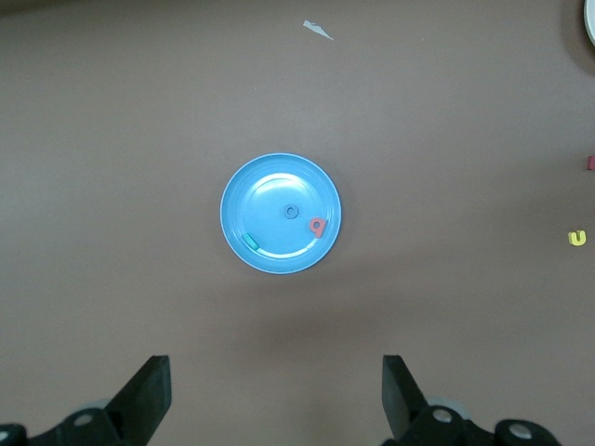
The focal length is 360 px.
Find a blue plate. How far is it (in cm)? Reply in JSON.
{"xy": [280, 202], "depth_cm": 60.2}
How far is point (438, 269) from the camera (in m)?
0.61
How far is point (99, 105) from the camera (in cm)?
59.8
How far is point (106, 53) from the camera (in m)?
0.59
